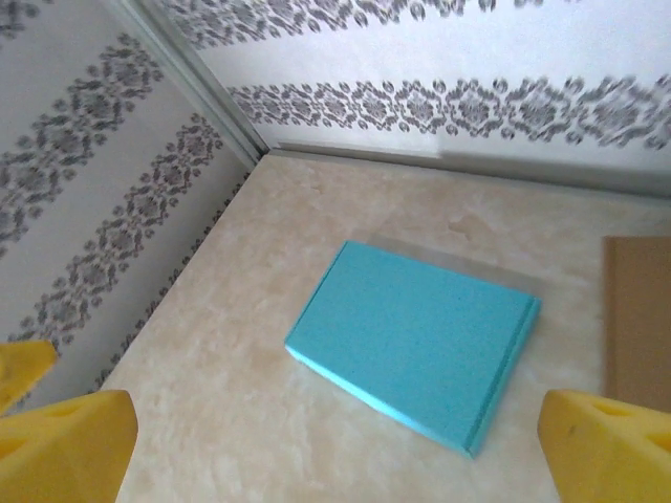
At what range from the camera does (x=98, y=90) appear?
517 millimetres

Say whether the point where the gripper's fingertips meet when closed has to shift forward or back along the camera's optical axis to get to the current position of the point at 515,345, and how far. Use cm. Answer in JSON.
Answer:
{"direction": "forward", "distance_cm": 21.8}

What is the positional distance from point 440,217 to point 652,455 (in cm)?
38.9

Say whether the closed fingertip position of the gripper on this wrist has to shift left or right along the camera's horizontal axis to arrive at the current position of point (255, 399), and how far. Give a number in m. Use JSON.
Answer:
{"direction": "left", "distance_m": 0.083}

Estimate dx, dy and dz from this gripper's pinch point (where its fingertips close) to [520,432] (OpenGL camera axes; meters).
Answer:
(0.137, -0.096, -0.212)

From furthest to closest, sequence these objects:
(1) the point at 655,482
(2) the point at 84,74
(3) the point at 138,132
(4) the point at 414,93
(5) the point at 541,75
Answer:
(3) the point at 138,132, (2) the point at 84,74, (4) the point at 414,93, (5) the point at 541,75, (1) the point at 655,482

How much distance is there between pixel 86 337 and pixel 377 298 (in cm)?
43.9

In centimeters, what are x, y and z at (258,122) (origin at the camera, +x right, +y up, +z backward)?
(-12.0, 20.8, -63.9)

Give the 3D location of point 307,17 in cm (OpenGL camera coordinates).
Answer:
(-2.8, 24.0, -41.2)

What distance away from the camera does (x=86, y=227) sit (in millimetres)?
544

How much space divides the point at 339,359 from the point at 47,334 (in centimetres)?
41.6

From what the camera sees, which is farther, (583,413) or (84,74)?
(84,74)

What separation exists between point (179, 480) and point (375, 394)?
23.3 centimetres

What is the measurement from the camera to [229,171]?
689 millimetres

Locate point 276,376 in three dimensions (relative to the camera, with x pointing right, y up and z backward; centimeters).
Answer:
(-6.2, -12.5, -42.8)

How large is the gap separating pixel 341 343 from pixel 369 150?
0.281 m

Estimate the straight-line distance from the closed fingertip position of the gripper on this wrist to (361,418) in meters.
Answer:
0.293

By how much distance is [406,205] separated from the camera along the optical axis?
1.542 feet

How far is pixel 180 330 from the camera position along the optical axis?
20.82 inches

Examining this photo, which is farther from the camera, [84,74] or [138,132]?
[138,132]

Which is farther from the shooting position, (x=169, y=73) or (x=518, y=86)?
(x=169, y=73)

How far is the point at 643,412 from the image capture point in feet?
0.254

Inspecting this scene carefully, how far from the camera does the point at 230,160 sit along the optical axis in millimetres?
686

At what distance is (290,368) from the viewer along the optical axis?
0.425m

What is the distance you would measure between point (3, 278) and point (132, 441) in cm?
52.7

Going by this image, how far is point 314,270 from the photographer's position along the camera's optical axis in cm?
48.0

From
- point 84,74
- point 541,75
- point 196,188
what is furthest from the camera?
point 196,188
